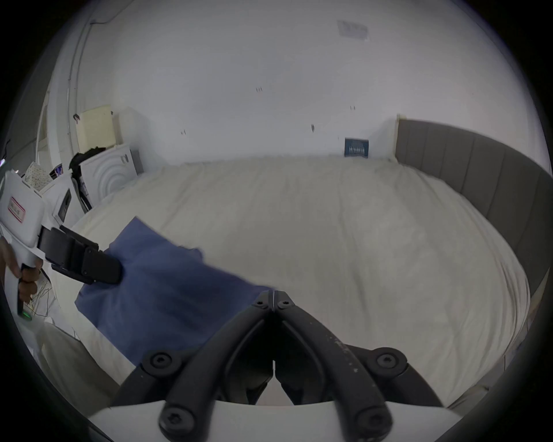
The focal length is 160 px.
[request] From this vantage point, how far off is point (213, 247)? Reply in plain English.
[reply] Point (213, 247) is at a depth of 12 inches.
[request] Looking at this photo, is point (308, 86) farther from the camera than point (349, 310)? Yes or no?
[reply] Yes.
[request] Tell me the distance from the viewpoint to point (378, 335). Reply in plain English.
[reply] The camera is separated from point (378, 335) by 6 inches.
[request] From where this photo was taken, how far away is point (310, 293)? Reply in plain English.
[reply] The estimated depth of point (310, 293) from the camera is 8 inches.
[request] Depth of point (375, 213) from the viewer? Reply in plain English.
[reply] The image puts point (375, 213) at a depth of 14 inches.
[request] What is the depth value of point (296, 129)? Reply in plain English.
[reply] The camera is separated from point (296, 129) by 38 inches.
